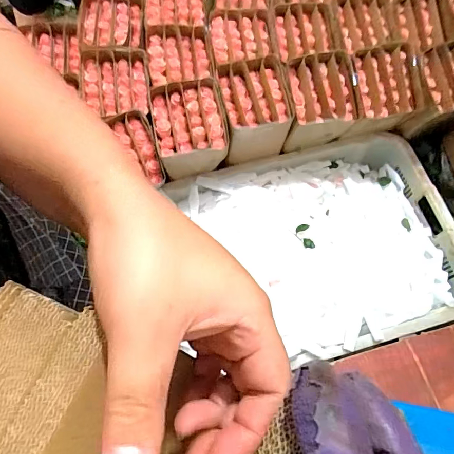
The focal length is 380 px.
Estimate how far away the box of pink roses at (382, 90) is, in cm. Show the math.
Edge pixels: (382, 44), (382, 130)
Real span ≈ 20.0 cm
Apparent span = 130 - 44 = 86 px
Distance = focal length × real span / apparent span = 380 × 20.0 / 86 = 88.4 cm
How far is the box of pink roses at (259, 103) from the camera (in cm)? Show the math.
Edge pixels: (255, 59), (255, 159)
Real span ≈ 23.1 cm
Apparent span = 159 - 59 = 100 px
Distance = focal length × real span / apparent span = 380 × 23.1 / 100 = 87.8 cm
